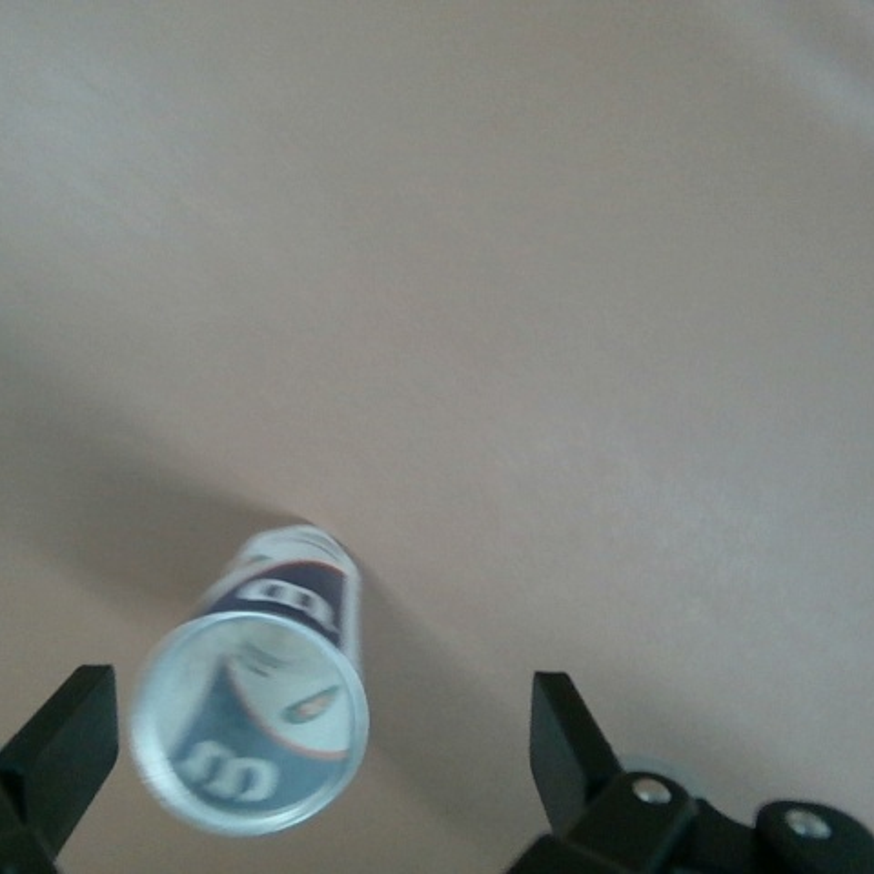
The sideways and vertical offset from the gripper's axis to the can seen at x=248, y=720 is 3.5 centimeters to the left and 4.7 centimeters down.
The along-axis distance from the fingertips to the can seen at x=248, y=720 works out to 9.1 centimeters.
